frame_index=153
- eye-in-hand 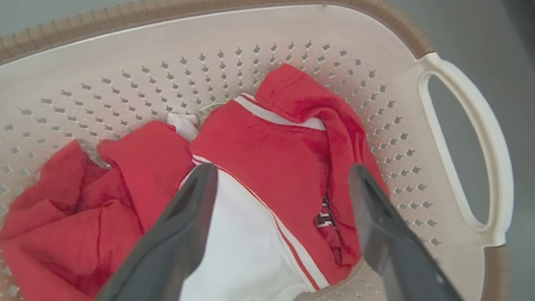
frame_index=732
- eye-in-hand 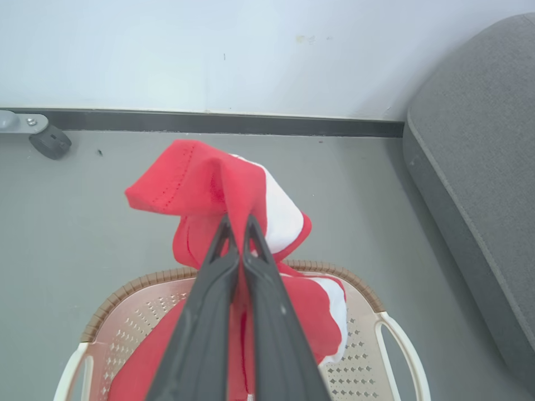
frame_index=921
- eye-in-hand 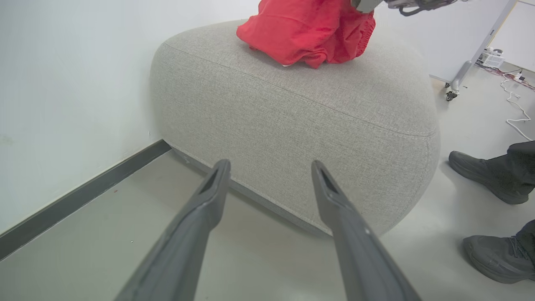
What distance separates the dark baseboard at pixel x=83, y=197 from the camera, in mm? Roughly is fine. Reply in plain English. Along the camera's viewing axis, the dark baseboard at pixel x=83, y=197 is 443 millimetres out.
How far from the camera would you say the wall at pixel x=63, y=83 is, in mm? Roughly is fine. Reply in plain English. The camera sees the wall at pixel x=63, y=83 at a depth of 333 millimetres.
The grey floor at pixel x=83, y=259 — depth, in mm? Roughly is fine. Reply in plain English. The z-distance from the camera to the grey floor at pixel x=83, y=259 is 375 millimetres.
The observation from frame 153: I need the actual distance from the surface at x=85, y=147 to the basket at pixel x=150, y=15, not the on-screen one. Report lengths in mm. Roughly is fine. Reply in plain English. The distance separating the surface at x=85, y=147 and the basket at pixel x=150, y=15 is roughly 142 millimetres.
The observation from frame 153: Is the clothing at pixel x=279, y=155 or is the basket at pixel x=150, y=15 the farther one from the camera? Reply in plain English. Between the clothing at pixel x=279, y=155 and the basket at pixel x=150, y=15, the object deeper in the scene is the clothing.
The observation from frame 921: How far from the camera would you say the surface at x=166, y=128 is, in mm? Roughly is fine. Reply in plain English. From the look of it, the surface at x=166, y=128 is 457 millimetres from the camera.
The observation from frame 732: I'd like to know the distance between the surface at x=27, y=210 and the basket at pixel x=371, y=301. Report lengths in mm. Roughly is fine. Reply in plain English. Between the surface at x=27, y=210 and the basket at pixel x=371, y=301, the distance is 524 millimetres.
